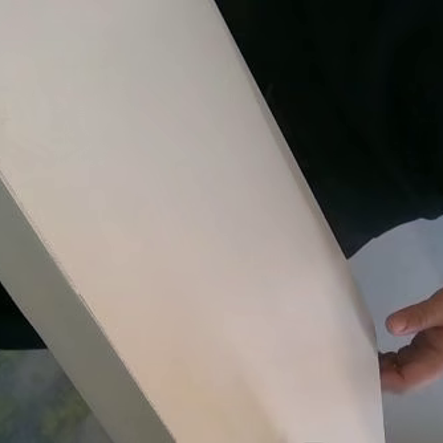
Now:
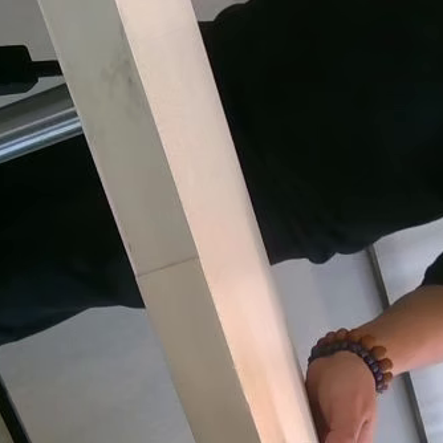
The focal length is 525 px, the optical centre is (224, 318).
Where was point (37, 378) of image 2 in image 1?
hidden
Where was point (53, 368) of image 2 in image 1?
hidden
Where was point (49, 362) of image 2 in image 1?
hidden
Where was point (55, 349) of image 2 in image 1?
hidden
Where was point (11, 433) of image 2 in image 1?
hidden
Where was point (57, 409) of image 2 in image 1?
hidden
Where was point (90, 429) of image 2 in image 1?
hidden
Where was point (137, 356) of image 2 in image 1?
hidden
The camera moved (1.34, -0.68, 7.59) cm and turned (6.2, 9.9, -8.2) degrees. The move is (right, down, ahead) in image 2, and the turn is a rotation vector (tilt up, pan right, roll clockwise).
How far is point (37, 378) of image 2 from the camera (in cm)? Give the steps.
Same point in image 1: hidden, so can't triangulate
Estimated depth ≈ 133.6 cm
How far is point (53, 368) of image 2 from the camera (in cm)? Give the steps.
Same point in image 1: hidden, so can't triangulate
Estimated depth ≈ 132.2 cm
